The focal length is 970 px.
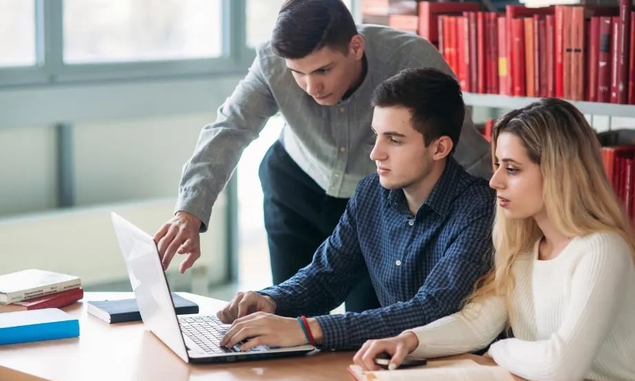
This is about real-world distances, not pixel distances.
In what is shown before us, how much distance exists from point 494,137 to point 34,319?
961mm

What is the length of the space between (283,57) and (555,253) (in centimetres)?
78

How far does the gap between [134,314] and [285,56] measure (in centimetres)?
66

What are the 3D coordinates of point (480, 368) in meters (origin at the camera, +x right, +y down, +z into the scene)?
(0.27, 0.29, 1.60)

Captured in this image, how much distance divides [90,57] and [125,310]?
220 cm

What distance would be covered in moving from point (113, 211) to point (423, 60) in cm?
173

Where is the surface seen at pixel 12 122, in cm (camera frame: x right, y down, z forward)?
(-113, -25, 361)

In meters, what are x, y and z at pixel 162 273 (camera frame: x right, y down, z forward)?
(-0.26, 0.14, 1.62)

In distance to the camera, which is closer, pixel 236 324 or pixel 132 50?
pixel 236 324

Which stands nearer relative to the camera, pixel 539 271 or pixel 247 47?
pixel 539 271

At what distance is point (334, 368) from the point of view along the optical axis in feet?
5.52

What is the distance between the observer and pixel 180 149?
170 inches

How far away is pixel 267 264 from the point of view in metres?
4.77

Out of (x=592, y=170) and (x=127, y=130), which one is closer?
(x=592, y=170)

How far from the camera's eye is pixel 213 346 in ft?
5.72

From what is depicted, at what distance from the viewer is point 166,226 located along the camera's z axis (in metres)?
2.18

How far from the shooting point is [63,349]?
179cm

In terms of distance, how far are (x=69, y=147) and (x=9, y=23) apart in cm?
52

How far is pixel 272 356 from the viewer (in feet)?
5.64

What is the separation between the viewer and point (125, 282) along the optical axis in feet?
13.2

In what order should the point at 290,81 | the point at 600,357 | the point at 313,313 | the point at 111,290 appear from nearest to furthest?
the point at 600,357, the point at 313,313, the point at 290,81, the point at 111,290

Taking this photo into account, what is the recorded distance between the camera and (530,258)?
1.86m

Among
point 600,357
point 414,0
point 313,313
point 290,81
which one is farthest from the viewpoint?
point 414,0
